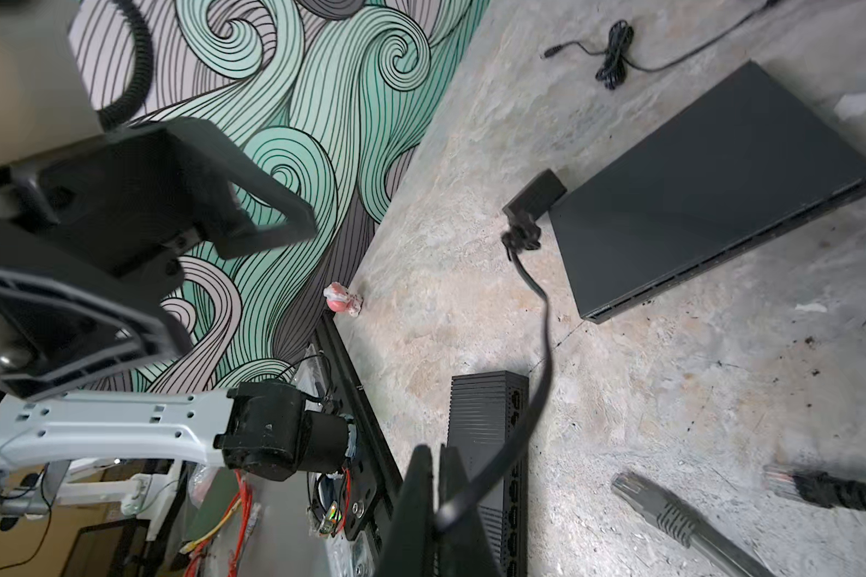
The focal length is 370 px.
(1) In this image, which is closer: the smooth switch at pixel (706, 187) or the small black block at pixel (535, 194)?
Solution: The smooth switch
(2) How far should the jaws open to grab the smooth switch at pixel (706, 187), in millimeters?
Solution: 102 mm
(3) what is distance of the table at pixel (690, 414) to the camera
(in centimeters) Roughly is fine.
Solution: 21 cm
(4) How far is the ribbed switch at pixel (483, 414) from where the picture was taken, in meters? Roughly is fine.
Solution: 0.30 m
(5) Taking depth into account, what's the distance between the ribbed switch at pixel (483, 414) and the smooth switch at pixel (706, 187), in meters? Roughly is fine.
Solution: 0.22 m
